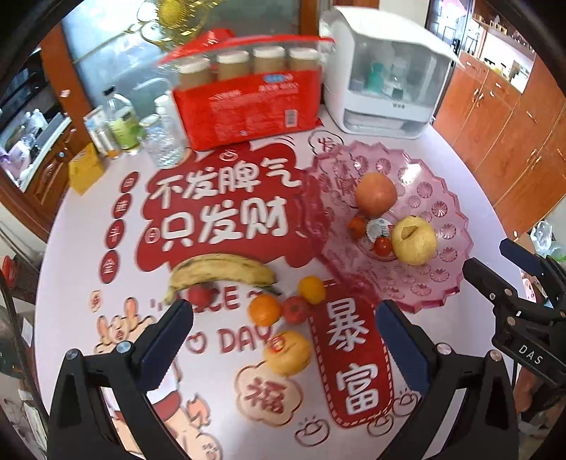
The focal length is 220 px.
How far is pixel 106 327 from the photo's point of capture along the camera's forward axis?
24.6 cm

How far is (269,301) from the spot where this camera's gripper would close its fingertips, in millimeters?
120

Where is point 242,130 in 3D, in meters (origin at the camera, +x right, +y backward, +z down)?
(-0.078, -0.391, -0.220)

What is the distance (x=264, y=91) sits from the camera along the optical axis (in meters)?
0.327

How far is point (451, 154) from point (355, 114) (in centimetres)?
31.7

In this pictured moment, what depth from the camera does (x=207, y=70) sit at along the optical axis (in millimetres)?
271

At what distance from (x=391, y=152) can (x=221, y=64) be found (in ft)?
1.092

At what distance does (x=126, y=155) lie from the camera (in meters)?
0.442

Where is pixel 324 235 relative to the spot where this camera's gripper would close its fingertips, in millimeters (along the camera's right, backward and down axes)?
(54, -139, -40)

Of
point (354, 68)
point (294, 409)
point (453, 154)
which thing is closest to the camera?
point (294, 409)

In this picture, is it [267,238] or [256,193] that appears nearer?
[267,238]

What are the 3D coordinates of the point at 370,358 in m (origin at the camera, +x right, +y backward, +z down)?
(0.116, -0.236, 0.154)

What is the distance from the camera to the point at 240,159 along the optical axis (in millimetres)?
402

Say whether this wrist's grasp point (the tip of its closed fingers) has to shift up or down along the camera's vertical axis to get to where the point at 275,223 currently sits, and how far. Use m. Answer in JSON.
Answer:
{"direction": "up", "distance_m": 0.061}

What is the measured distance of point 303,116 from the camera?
15.86 inches

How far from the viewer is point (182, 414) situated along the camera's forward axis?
0.197 meters

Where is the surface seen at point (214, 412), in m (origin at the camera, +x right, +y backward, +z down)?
(-0.086, -0.204, 0.219)

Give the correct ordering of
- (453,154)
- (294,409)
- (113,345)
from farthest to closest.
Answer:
(453,154), (113,345), (294,409)

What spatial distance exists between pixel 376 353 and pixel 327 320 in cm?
8.3

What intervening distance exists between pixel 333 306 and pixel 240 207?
0.685ft

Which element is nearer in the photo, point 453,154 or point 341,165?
point 341,165

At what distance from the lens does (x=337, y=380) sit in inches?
8.84

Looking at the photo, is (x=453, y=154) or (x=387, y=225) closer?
(x=387, y=225)

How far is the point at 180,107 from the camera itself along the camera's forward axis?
12.32 inches

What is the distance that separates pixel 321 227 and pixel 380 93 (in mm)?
331

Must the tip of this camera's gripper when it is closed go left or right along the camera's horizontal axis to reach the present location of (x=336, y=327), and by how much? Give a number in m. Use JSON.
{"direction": "right", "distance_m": 0.071}

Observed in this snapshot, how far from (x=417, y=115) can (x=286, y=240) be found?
0.413 metres
